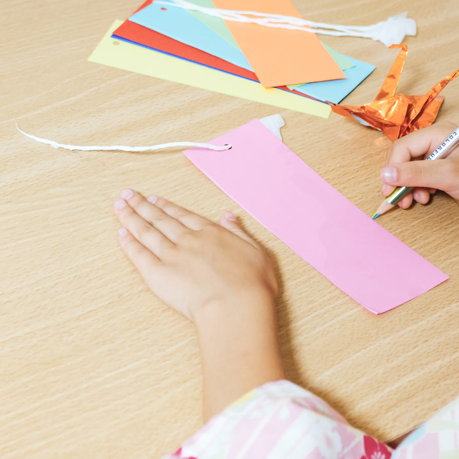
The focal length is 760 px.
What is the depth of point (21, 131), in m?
0.467
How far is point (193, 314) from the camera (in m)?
0.390
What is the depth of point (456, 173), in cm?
44.1
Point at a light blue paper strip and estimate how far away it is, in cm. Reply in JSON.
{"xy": [231, 53], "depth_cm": 51.8}
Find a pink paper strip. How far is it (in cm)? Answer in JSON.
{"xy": [315, 218], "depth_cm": 44.0}
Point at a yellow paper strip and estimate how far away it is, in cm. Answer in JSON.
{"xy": [196, 75], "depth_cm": 50.6}
